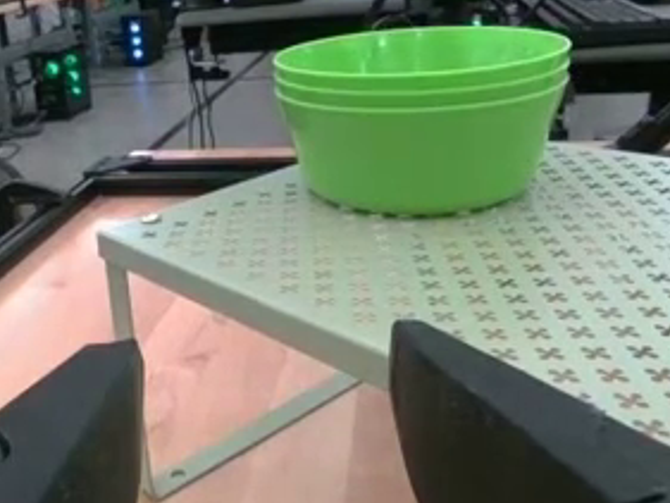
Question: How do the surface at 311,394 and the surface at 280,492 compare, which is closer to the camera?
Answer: surface at 280,492

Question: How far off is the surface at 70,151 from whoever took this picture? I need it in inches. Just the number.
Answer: 150.3

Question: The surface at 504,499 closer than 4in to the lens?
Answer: yes

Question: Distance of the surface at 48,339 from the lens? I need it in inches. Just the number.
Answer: 19.5

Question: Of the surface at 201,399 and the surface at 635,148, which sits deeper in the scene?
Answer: surface at 635,148

